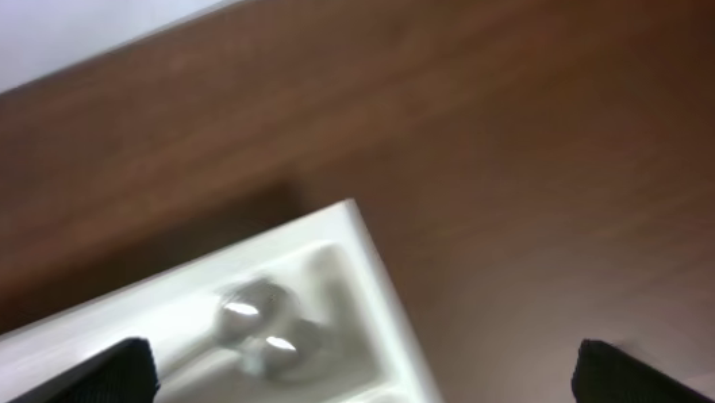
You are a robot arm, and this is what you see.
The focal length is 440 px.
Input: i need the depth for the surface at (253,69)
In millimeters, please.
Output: 331 millimeters from the camera.
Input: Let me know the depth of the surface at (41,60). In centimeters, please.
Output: Roughly 31.5 centimeters from the viewpoint.
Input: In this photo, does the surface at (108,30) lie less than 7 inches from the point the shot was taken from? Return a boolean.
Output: False
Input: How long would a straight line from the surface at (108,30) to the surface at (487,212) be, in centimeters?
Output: Around 30.6 centimeters.
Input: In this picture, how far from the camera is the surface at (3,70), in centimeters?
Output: Depth: 30.9 centimeters.
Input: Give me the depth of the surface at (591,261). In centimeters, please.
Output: It's roughly 32.1 centimeters from the lens.
